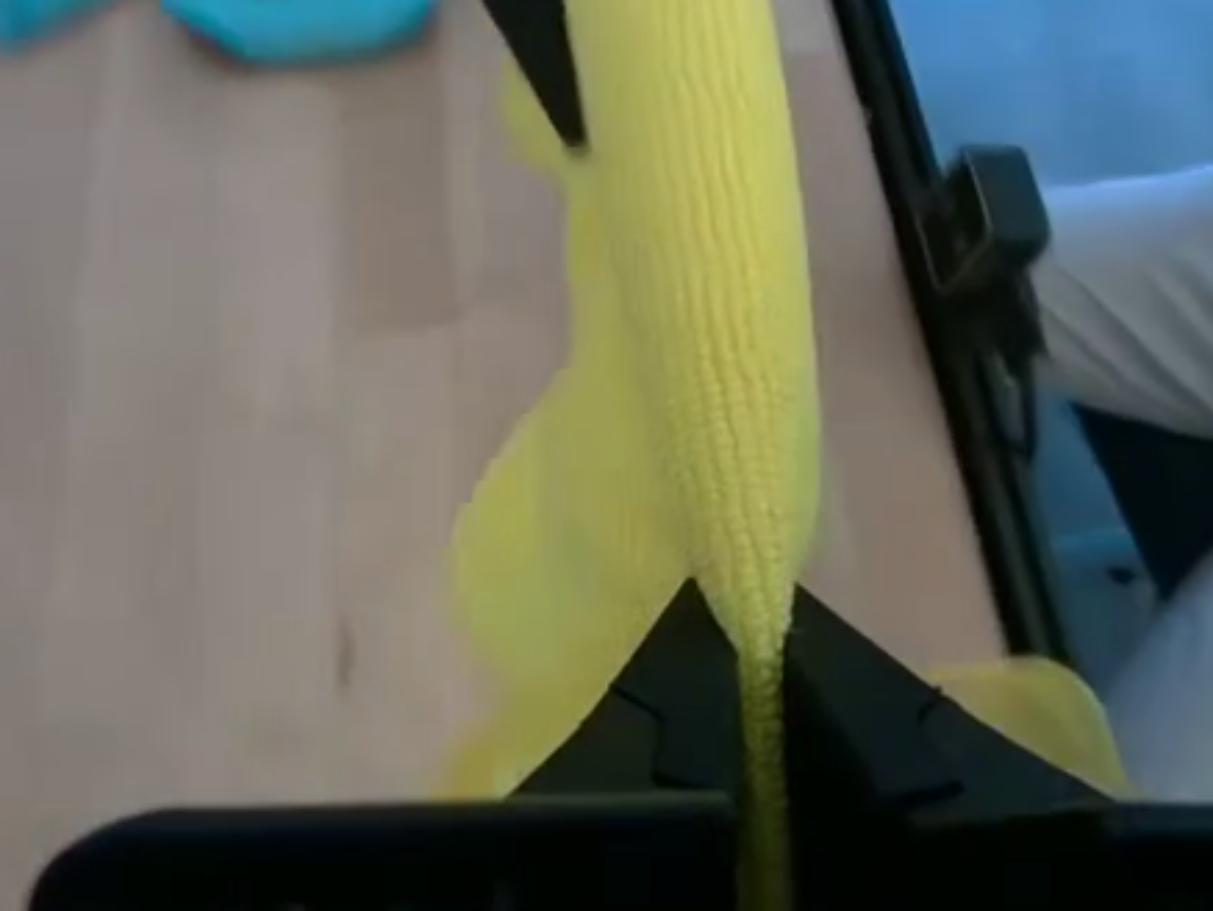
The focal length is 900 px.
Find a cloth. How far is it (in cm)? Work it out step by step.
Location: (290, 15)
Opposite edges: (173, 16), (431, 16)
Size in pixels = 431 - 173 = 258 px
True size ≈ 10.7 cm
Distance from the camera = focal length × true size / size in pixels = 900 × 10.7 / 258 = 37.3 cm
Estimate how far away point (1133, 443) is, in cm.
77.5
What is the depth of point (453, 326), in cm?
35.2
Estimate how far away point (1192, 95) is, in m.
1.659
